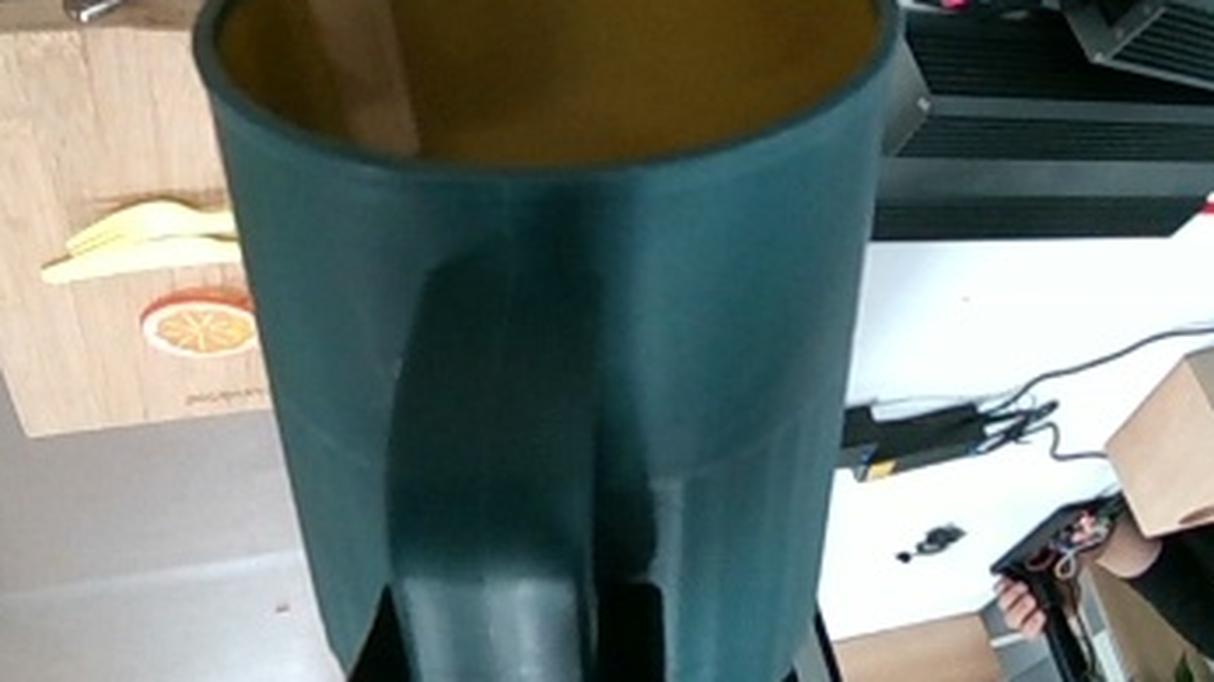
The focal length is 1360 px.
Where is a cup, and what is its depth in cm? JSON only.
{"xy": [558, 334], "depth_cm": 12.6}
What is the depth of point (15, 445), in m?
0.76
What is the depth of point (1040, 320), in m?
1.00
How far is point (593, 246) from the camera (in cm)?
12.5
